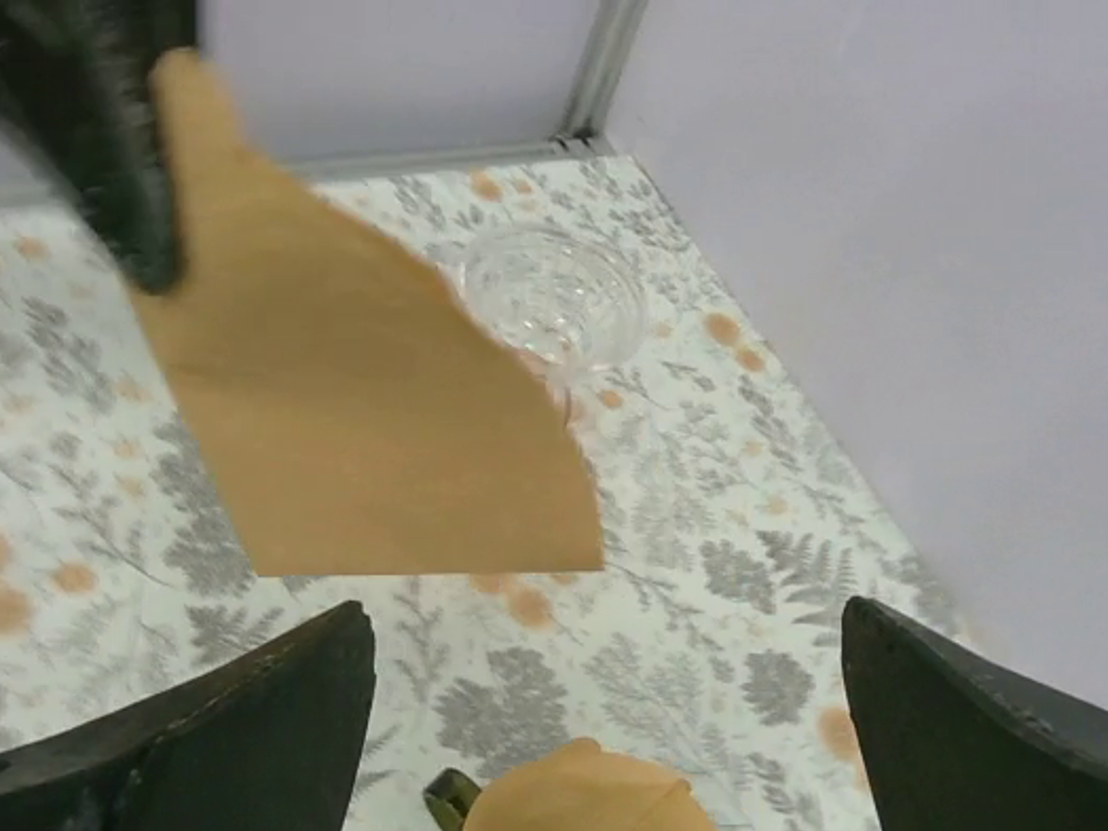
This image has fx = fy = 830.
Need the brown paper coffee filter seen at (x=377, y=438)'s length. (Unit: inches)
4.3
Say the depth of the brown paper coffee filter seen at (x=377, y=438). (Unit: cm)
16.5
